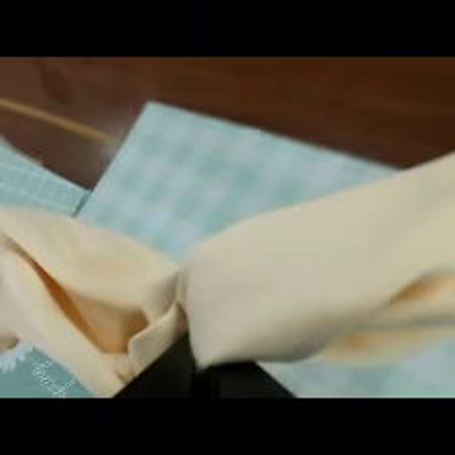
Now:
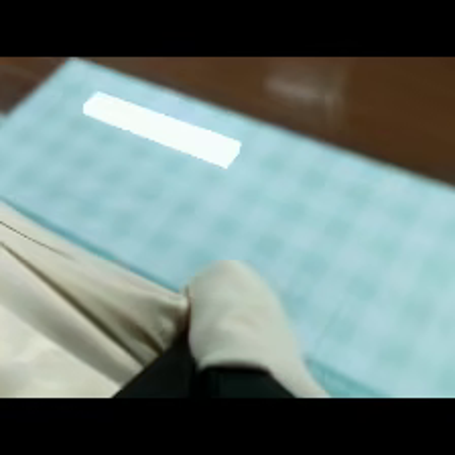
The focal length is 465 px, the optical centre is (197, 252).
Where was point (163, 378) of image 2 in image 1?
on the gripper
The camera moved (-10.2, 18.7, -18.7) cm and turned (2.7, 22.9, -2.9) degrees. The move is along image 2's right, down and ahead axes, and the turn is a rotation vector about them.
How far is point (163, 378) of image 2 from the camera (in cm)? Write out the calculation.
Match in image 1: it moves with the camera, so can't triangulate
Depth ≈ 14.3 cm
